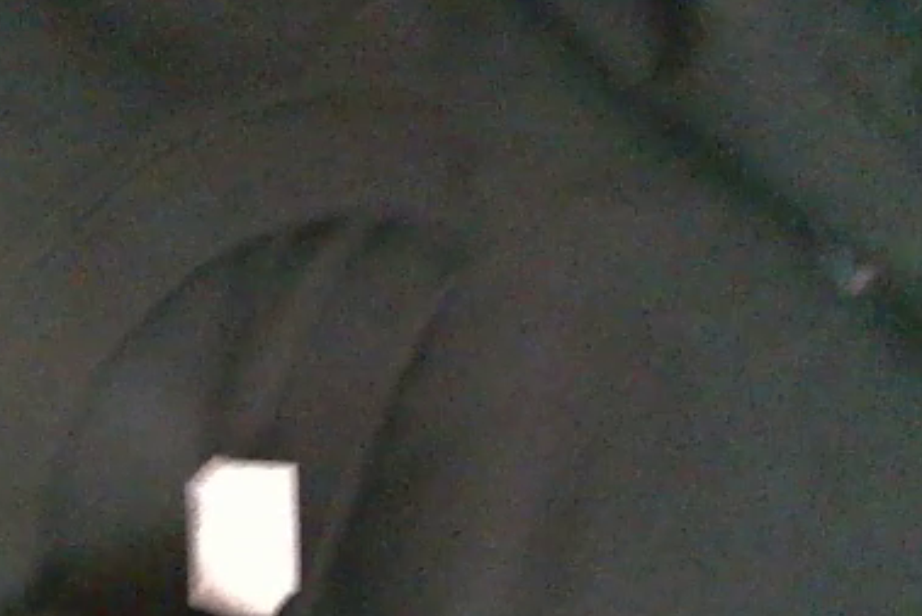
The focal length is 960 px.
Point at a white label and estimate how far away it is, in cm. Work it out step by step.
Pixel: (242, 541)
Edges: (188, 540), (300, 540)
Apparent span = 300 - 188 = 112 px
Real span ≈ 2.4 cm
Depth = focal length · real span / apparent span = 960 · 2.4 / 112 = 20.6 cm
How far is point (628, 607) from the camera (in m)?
0.216
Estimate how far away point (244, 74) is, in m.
0.198
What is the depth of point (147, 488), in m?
0.206
